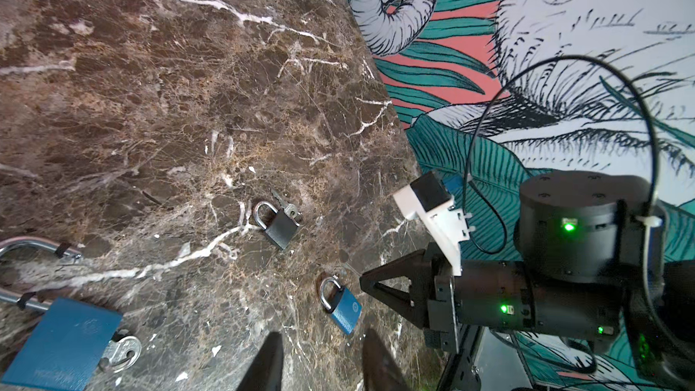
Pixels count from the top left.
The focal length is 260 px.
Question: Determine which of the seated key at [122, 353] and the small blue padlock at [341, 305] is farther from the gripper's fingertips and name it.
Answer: The small blue padlock

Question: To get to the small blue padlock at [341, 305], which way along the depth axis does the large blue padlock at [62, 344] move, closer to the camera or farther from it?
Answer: Farther

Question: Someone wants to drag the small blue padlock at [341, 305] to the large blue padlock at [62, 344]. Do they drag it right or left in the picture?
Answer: Left

